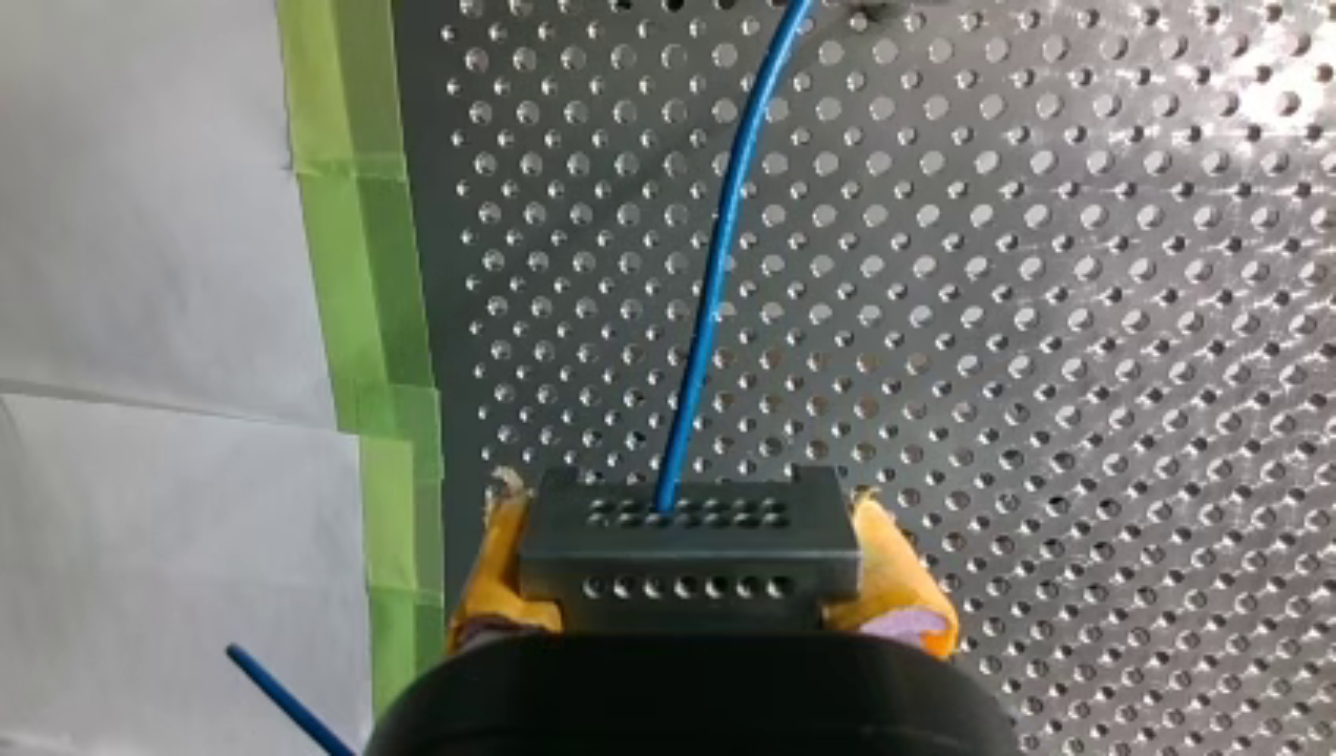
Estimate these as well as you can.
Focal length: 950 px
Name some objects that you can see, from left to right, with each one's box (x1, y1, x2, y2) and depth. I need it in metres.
- white paper sheet: [0, 397, 372, 756], 0.506 m
- white paper sheet: [0, 0, 334, 428], 0.437 m
- green tape: [277, 0, 444, 712], 0.392 m

